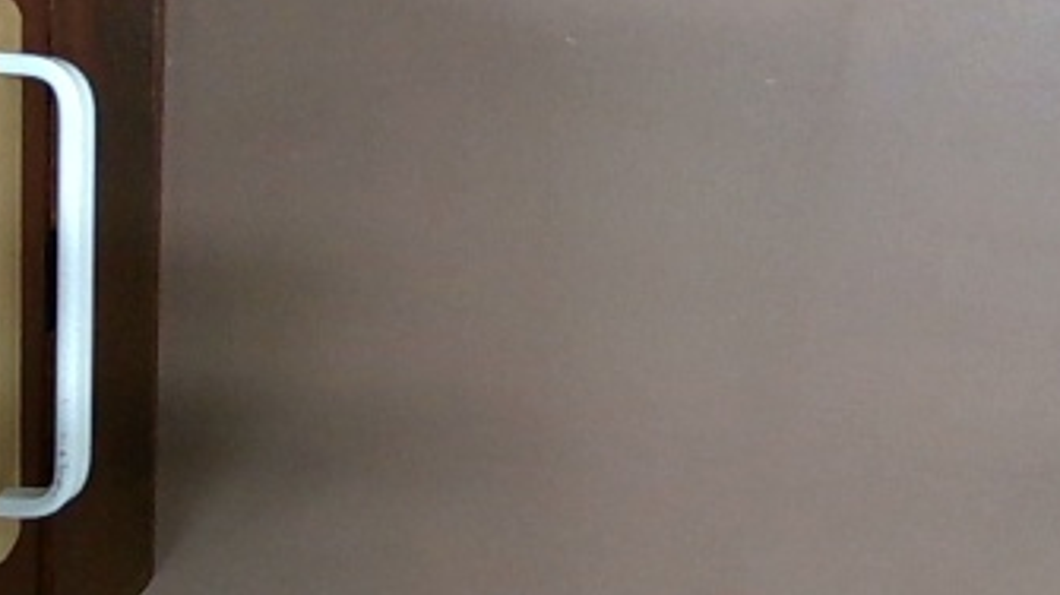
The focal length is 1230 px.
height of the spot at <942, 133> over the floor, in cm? 0.0 centimetres
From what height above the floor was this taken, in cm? 58.5 centimetres
